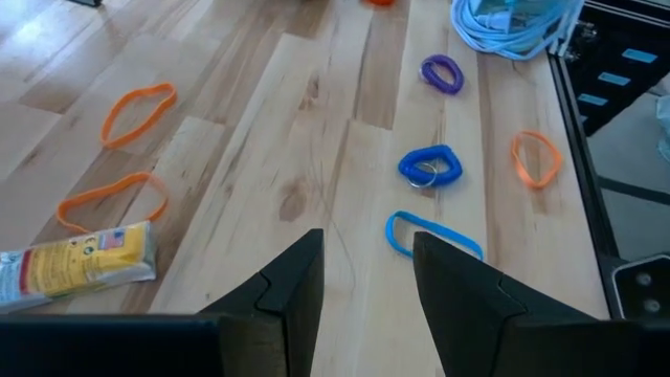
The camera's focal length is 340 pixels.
<question>If a marble started at the yellow-and-white packet at (72,261) and rolled straight toward the left edge of the photo, would it cross the photo's centre line?</question>
<answer>no</answer>
<question>To stretch a string straight from the camera to one object, which needs the longer string, the yellow-and-white packet at (72,261) or the blue coil at (429,167)?</question>
<answer>the blue coil</answer>
<question>Hand placement for shoving the blue coil at (429,167) away from the gripper: right or left side of it, from the camera's view?</question>
<answer>left</answer>
<question>Looking from the camera, on which side of the yellow-and-white packet at (72,261) would you find the blue coil at (429,167), left or right?</question>
<answer>right</answer>
<question>Using a depth slice that isolates whichever of the blue coil at (429,167) and the yellow-and-white packet at (72,261) is nearer, would the slice exclude the yellow-and-white packet at (72,261)?</question>
<answer>no</answer>
